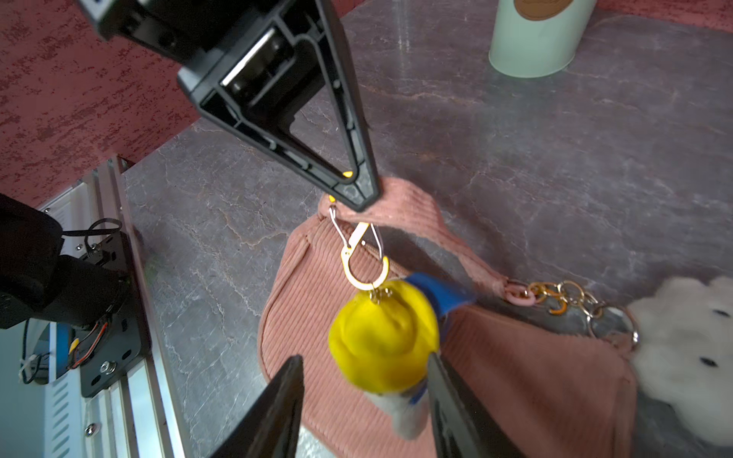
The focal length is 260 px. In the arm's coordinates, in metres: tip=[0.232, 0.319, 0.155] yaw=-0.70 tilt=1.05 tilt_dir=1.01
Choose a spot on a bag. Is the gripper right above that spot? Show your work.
Bag: at (553, 385)
Going straight down, the gripper lands at: (403, 387)
Gap right in the image ≈ 0.099 m
Gap up in the image ≈ 0.000 m
Image right, in the arm's axes = (cos(yaw), sin(yaw)) = (cos(-0.70), sin(-0.70)) = (0.765, -0.644)
Image up, in the arm's axes = (-sin(yaw), cos(yaw)) = (0.644, 0.765)
Move = gap right × image right + gap up × image up = 0.099 × (0.765, -0.644) + 0.000 × (0.644, 0.765) = (0.076, -0.064) m
Target = tip + move = (0.232, 0.319) + (0.076, -0.064) = (0.308, 0.255) m
Length of the move = √(0.076² + (-0.064)²) = 0.099 m
Lined up (within 0.02 m)? 0.099 ≥ 0.02, so no
